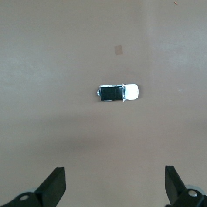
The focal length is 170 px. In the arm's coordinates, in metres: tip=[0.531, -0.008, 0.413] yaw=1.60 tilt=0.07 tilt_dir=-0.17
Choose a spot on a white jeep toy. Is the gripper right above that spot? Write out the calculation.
White jeep toy: at (119, 92)
Where the gripper would land: (125, 105)
Gap right in the picture ~ -0.019 m
Gap up in the picture ~ 0.046 m
Picture right, in the arm's axes = (cos(yaw), sin(yaw)) = (cos(1.60), sin(1.60)) = (-0.029, 1.000)
Picture up, in the arm's axes = (-sin(yaw), cos(yaw)) = (-1.000, -0.029)
Move = gap right * picture right + gap up * picture up = -0.019 * (-0.029, 1.000) + 0.046 * (-1.000, -0.029) = (-0.045, -0.020) m
New position = tip + move = (0.531, -0.008) + (-0.045, -0.020) = (0.486, -0.028) m
Distance to move = sqrt((-0.045)**2 + (-0.020)**2) = 0.049 m
Lined up (within 0.02 m)? 0.049 >= 0.02, so no
